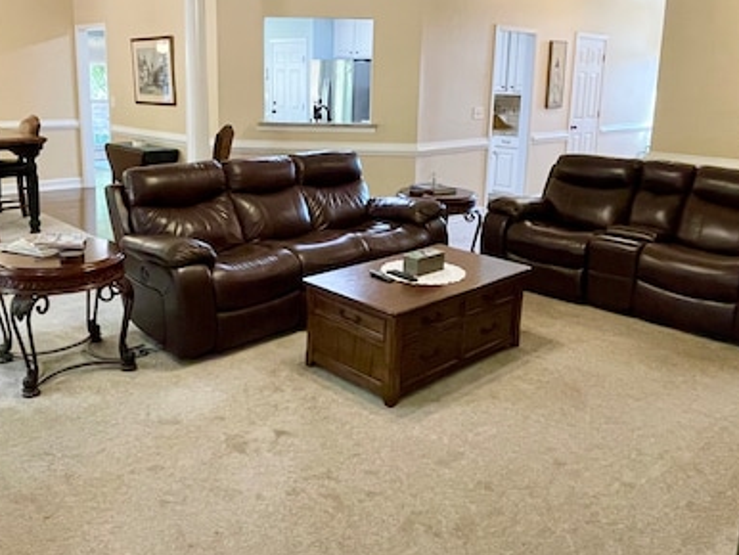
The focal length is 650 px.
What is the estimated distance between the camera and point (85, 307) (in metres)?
4.16

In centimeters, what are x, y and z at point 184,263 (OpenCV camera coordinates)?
(-95, -8, 329)

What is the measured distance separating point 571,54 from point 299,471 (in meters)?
7.02

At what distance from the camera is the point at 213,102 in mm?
6239

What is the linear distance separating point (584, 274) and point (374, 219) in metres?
1.49

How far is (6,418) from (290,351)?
141 cm

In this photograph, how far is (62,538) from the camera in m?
2.18

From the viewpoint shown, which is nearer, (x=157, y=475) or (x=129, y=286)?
(x=157, y=475)

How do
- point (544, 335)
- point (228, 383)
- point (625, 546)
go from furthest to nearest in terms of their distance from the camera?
point (544, 335), point (228, 383), point (625, 546)

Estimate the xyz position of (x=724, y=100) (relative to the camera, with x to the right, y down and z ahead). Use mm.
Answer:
(3069, -1548, 5614)

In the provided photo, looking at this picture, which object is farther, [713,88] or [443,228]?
[713,88]

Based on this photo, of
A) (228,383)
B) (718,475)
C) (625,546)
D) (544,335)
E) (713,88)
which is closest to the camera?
(625,546)

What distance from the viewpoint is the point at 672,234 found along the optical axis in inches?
182

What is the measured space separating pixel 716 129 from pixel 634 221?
170cm

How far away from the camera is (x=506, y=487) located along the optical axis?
8.34 feet

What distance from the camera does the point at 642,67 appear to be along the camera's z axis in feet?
30.5

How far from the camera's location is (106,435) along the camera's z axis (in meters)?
2.76

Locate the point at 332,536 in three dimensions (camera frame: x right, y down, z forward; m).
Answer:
(-0.13, 0.85, 2.25)

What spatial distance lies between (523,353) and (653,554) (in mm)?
1533

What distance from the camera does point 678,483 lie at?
2626mm

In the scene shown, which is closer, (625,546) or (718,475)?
(625,546)

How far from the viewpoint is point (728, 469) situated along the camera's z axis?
2725 mm

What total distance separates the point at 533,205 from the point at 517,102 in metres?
3.17
